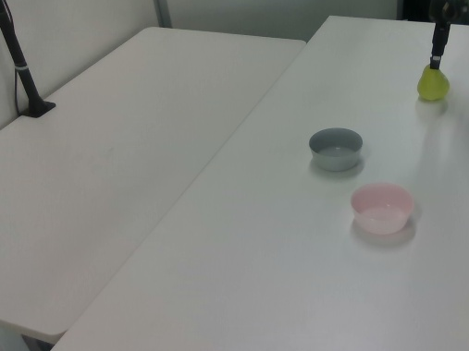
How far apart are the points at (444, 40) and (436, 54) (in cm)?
3.6
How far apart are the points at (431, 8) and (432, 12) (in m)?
0.009
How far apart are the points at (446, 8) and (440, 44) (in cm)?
8.0
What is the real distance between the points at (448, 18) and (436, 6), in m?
0.039
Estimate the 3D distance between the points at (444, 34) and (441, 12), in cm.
5.3
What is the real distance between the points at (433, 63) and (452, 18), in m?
0.110
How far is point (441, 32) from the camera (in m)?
1.270
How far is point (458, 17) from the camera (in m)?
1.285
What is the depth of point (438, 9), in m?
1.278
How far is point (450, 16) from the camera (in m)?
1.276
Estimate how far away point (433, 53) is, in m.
1.293
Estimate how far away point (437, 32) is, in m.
1.272
